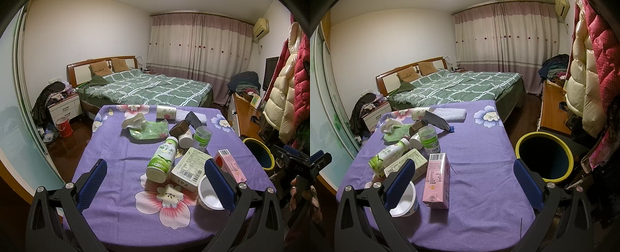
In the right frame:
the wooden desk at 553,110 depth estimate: 30.7 inches
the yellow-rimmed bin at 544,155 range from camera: 16.6 inches
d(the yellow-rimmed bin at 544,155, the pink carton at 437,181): 18.0 inches
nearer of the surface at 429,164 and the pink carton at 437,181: the pink carton at 437,181
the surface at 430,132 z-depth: 12.4 inches
